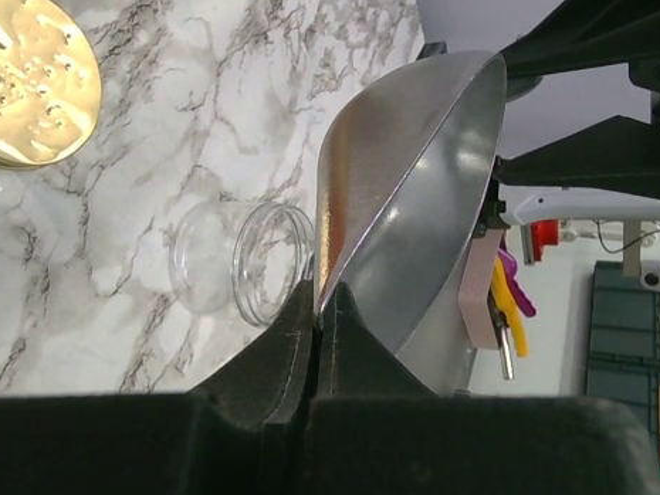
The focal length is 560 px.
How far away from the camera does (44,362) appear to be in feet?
0.95

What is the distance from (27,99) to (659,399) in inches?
102.83

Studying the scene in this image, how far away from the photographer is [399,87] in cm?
16.5

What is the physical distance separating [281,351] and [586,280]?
3.06m

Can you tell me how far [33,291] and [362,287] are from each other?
0.605ft

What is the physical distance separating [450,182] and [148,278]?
0.698ft

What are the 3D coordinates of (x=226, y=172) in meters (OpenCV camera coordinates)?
(-0.075, -0.055, 0.408)

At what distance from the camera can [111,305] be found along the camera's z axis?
0.33m

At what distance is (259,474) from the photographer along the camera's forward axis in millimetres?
52

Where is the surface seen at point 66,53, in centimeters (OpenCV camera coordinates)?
(-13.1, -9.7, 27.4)

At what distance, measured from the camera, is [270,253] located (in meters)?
0.46

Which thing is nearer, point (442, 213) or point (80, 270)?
point (442, 213)

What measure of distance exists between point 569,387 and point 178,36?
253.3 cm

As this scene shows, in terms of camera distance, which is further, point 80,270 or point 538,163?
point 80,270

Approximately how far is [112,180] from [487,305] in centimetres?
77.8

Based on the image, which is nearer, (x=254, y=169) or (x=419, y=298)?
(x=419, y=298)

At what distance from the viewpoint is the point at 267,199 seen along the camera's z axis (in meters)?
0.46

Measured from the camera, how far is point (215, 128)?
393 mm

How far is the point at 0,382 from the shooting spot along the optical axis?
270 millimetres

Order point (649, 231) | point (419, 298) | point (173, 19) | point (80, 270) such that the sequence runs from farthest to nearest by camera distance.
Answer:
point (649, 231) → point (173, 19) → point (80, 270) → point (419, 298)

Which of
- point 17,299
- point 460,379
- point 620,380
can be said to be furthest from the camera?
point 620,380

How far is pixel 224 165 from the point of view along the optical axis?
1.331 feet

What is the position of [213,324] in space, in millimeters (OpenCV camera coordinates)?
(-83, 55, 406)
